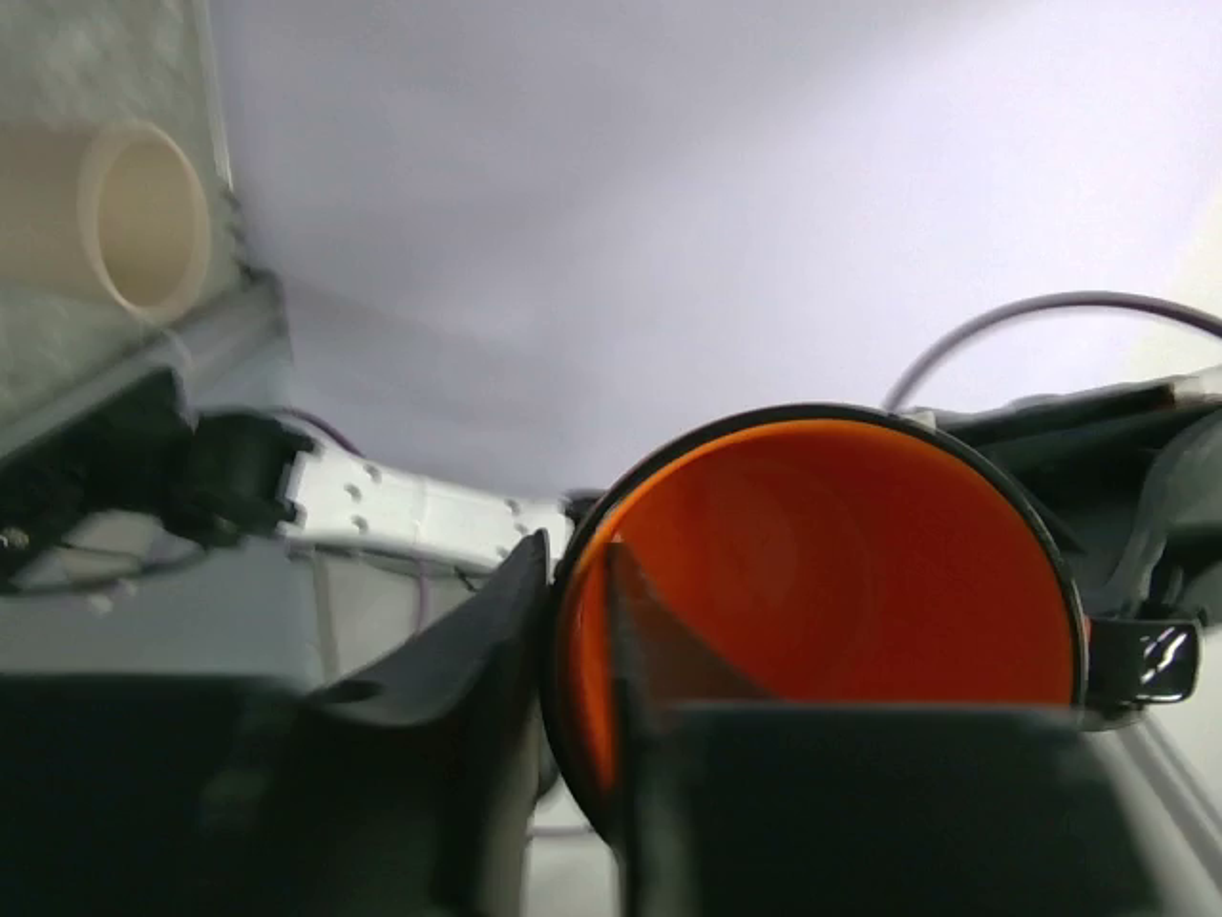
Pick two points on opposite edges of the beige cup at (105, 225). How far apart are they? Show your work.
Real size ≈ 7.3 cm
Edge pixels: (105, 127), (105, 298)
Size in pixels = 298 - 127 = 171 px
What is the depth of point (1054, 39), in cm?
59.1
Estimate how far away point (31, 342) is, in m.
0.448
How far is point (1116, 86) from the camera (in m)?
0.605
